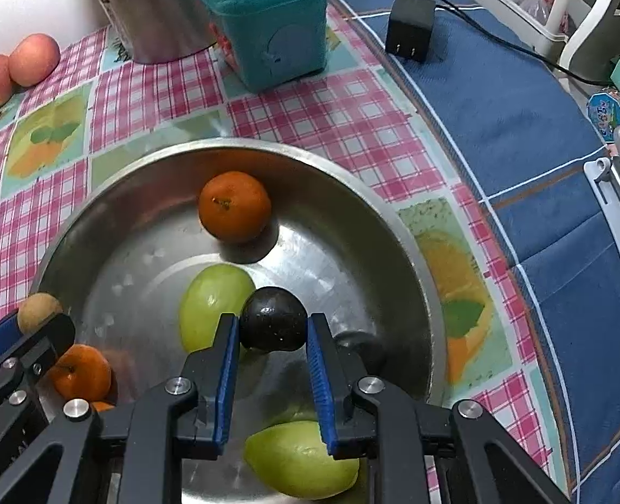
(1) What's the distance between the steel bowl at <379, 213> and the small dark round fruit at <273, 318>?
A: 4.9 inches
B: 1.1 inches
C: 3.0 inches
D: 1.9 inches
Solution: C
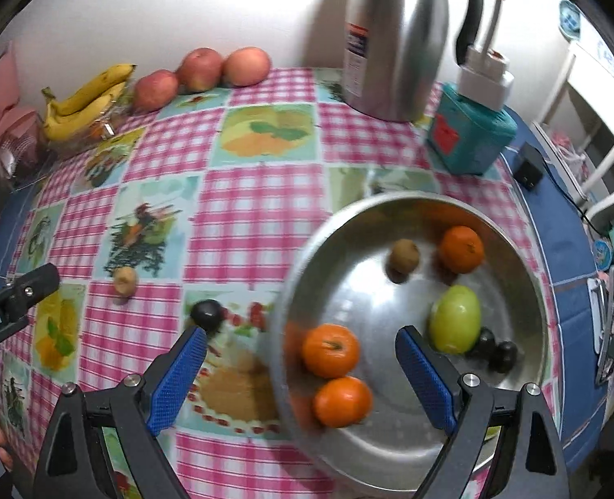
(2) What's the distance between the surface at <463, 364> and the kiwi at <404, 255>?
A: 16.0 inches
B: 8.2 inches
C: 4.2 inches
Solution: C
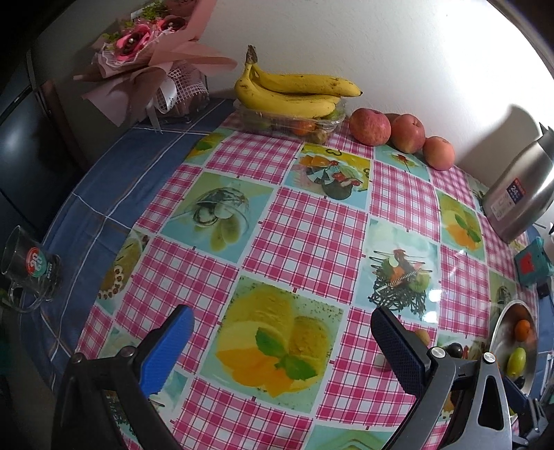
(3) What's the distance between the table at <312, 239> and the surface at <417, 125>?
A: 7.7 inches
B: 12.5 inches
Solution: B
